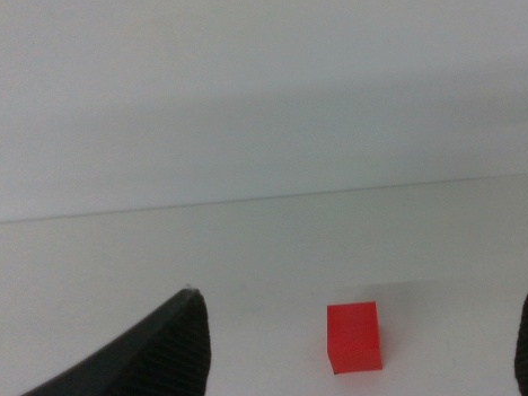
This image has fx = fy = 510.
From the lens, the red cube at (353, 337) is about 19.5 inches away.
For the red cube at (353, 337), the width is 1.9 inches.
